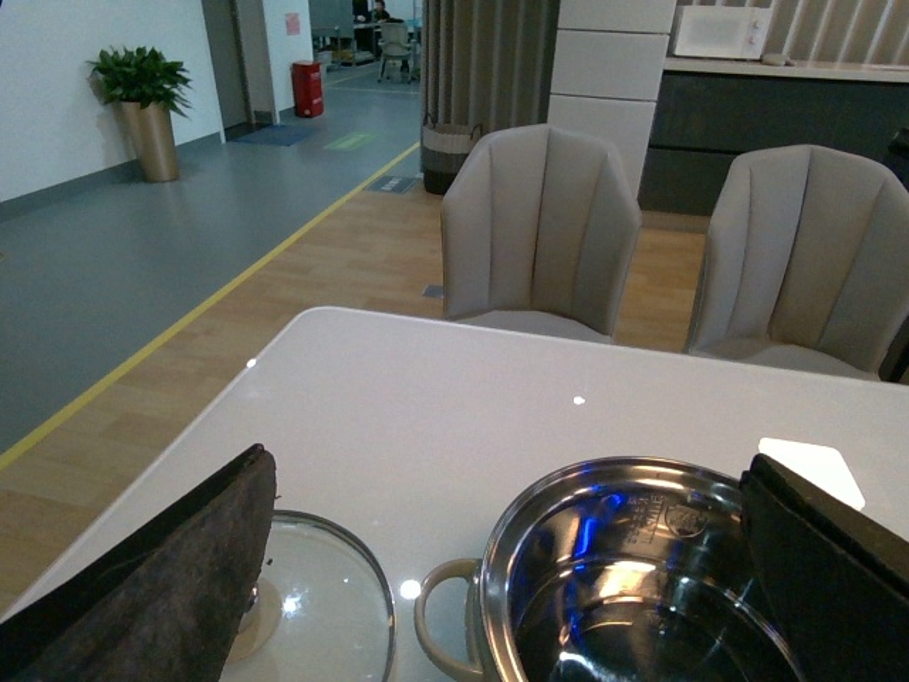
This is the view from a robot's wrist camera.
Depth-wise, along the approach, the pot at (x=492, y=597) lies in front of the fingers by 0.127 metres.
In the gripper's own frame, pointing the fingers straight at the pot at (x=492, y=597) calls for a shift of 0.013 metres to the right and 0.209 metres down.
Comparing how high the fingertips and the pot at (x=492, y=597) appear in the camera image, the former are higher.
